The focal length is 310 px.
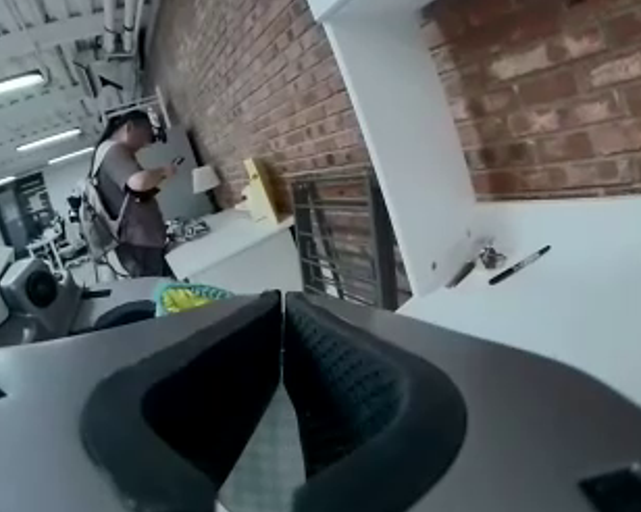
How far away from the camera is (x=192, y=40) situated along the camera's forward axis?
60.66 inches

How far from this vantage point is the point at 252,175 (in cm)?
134.3

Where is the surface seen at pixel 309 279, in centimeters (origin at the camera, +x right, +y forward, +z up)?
(-4.4, 128.2, -9.5)

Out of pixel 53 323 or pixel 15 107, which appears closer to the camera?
pixel 53 323

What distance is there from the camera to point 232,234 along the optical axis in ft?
5.103

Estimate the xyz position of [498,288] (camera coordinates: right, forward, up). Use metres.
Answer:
(0.292, 0.515, -0.066)

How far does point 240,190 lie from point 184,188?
60.3 centimetres

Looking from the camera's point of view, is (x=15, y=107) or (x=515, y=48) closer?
(x=515, y=48)

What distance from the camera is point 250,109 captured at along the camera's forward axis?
1365mm

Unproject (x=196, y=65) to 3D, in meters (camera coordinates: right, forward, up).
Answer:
(-0.802, 1.659, 1.183)

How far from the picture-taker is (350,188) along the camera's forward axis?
1.085m

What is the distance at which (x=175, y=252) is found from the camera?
153.5 centimetres

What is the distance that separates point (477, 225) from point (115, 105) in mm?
3841

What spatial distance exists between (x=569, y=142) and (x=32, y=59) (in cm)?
399.7

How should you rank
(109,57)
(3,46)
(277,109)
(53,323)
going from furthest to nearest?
(109,57)
(3,46)
(277,109)
(53,323)

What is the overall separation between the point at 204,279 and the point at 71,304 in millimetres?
1146

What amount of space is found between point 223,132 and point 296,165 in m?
0.792

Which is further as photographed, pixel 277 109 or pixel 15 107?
pixel 15 107

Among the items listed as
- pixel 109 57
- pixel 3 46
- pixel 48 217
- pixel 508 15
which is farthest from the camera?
pixel 48 217

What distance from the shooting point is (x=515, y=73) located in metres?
0.490

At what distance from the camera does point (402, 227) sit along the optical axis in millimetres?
535

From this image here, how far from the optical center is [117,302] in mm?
155

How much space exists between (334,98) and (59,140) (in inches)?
154.67
